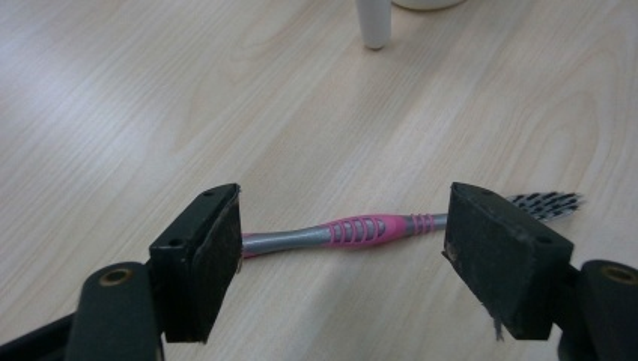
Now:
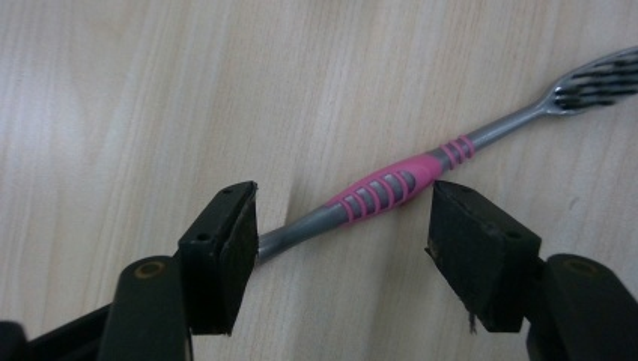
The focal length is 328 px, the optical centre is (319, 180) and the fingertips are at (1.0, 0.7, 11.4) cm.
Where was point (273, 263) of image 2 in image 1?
[262, 266]
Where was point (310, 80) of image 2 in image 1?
[342, 148]
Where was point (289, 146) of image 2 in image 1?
[311, 185]
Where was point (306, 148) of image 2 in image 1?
[321, 189]
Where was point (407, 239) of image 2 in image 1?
[367, 277]
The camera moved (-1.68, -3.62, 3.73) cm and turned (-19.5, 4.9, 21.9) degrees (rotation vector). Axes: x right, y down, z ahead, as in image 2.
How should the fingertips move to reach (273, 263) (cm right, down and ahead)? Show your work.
Match in image 1: (262, 266)
Lens distortion: small
With the camera's turn undone = (262, 266) rotated by (19.5, -4.9, -21.9) degrees = (251, 175)
Disparity in y = 175 - 263 = -88 px
Pixels from centre = 175 - 180 = -5 px
Depth = (focal length × move down - pixels from centre × move ahead) / disparity = (328 × (-3.62) - (-5) × 3.73) / (-88) = (-1187.36 - (-18.65)) / (-88) = -1168.71 / (-88) = 13.3 cm
Right of the camera = (x - centre x) × depth / focal length = (273 - 319) × 13.3 / 328 = -1.9 cm
Down from the camera = (y - centre y) × depth / focal length = (263 - 180) × 13.3 / 328 = 3.4 cm
Offset = (right, down, depth) - fingertips = (-1.9, 3.4, 13.3) - (1.0, 0.7, 11.4) = (-2.9, 2.7, 1.9) cm
Would the fingertips close on that exact spot? no
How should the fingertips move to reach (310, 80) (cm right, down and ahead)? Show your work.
Match in image 1: (342, 148)
Lens distortion: small
With the camera's turn undone = (342, 148) rotated by (19.5, -4.9, -21.9) degrees = (278, 28)
Disparity in y = 28 - 80 = -52 px
Pixels from centre = 28 - 180 = -152 px
Depth = (focal length × move down - pixels from centre × move ahead) / disparity = (328 × (-3.62) - (-152) × 3.73) / (-52) = (-1187.36 - (-566.96)) / (-52) = -620.4 / (-52) = 11.9 cm
Right of the camera = (x - centre x) × depth / focal length = (310 - 319) × 11.9 / 328 = -0.3 cm
Down from the camera = (y - centre y) × depth / focal length = (80 - 180) × 11.9 / 328 = -3.6 cm
Offset = (right, down, depth) - fingertips = (-0.3, -3.6, 11.9) - (1.0, 0.7, 11.4) = (-1.3, -4.3, 0.5) cm
Would the fingertips close on that exact spot? no
